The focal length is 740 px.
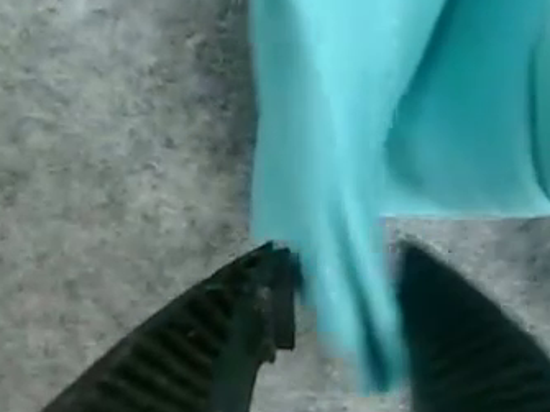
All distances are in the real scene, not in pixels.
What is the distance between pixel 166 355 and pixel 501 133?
6.0cm

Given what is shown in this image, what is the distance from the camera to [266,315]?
121 millimetres

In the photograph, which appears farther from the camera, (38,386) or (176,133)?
(38,386)

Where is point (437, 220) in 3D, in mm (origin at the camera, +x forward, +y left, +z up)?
(138, -31, -3)

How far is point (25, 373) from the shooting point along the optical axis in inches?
6.70

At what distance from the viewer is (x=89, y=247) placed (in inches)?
5.92

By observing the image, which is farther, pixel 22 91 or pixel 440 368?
pixel 22 91

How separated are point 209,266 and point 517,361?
0.069 meters

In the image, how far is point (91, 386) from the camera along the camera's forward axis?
9.9cm

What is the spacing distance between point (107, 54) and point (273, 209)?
0.039 metres

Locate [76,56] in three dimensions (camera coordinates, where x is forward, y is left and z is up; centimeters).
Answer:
(12.9, 3.4, 2.6)

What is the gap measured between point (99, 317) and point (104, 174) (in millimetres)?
35

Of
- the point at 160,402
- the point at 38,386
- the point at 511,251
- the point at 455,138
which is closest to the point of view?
the point at 160,402

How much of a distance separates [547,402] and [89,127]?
8.9 cm

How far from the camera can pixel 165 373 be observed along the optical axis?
0.333ft

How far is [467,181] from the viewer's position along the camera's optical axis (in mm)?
120

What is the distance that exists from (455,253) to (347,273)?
3.3cm

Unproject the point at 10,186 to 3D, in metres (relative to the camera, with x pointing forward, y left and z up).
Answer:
(0.145, 0.049, 0.004)

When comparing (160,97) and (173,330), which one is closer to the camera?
(173,330)

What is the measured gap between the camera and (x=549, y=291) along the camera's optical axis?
145 millimetres

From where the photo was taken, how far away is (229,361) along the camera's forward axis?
0.107 metres

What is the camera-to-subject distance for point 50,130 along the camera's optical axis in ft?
0.451

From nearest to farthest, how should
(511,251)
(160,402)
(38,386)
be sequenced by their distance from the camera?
(160,402) → (511,251) → (38,386)
